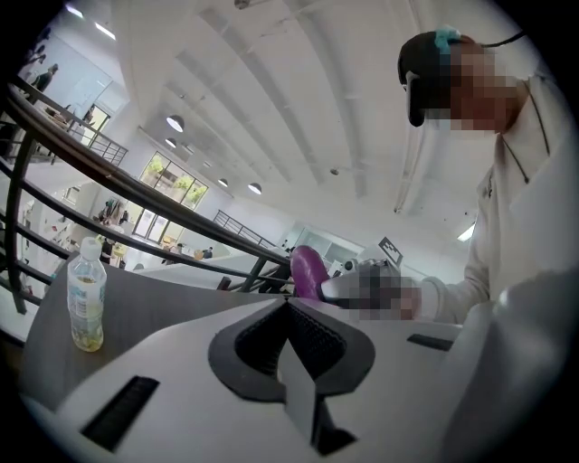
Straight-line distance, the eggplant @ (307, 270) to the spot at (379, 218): 4.04m.
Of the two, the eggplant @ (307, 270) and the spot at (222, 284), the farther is the spot at (222, 284).
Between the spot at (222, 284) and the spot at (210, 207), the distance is 5.25m.
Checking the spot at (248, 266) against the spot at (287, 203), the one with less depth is the spot at (248, 266).
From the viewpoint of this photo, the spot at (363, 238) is 3.38m away.
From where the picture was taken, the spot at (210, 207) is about 6.41m away.
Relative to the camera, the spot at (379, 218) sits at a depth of 3.33m.
